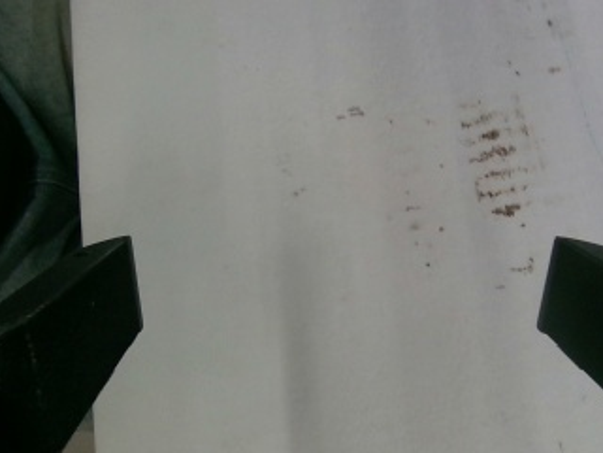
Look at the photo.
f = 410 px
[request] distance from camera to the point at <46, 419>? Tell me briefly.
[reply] It's roughly 63 millimeters from the lens.
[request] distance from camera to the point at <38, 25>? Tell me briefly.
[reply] It's roughly 336 millimeters from the lens.
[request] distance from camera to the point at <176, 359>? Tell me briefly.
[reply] It's roughly 214 millimeters from the lens.
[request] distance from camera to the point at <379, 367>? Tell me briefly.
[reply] It's roughly 216 millimeters from the lens.
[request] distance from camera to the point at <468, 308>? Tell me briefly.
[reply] It's roughly 222 millimeters from the lens.
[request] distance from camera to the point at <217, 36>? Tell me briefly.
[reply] It's roughly 246 millimeters from the lens.
